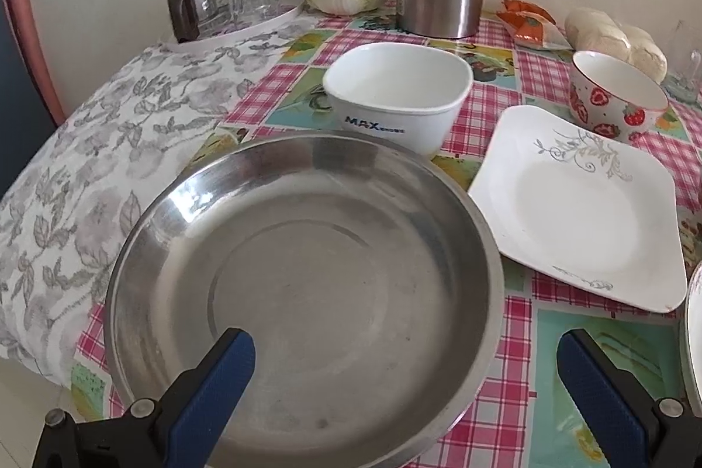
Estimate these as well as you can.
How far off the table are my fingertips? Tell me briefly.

The fingertips are 66 millimeters off the table.

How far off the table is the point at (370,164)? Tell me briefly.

Relative to the table, the height of the point at (370,164) is 20 millimeters.

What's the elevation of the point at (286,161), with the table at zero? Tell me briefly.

Measured up from the table, the point at (286,161) is at 19 millimeters.

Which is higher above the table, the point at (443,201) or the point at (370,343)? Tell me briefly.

Of the point at (443,201) and the point at (370,343), the point at (443,201) is higher.

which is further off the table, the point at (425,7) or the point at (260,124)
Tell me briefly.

The one that's higher is the point at (425,7).

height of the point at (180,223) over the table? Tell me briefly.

The point at (180,223) is 16 millimeters above the table.

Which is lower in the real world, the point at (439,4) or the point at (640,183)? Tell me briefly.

The one that's lower is the point at (640,183).

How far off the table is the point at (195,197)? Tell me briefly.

Measured up from the table, the point at (195,197) is at 21 millimeters.

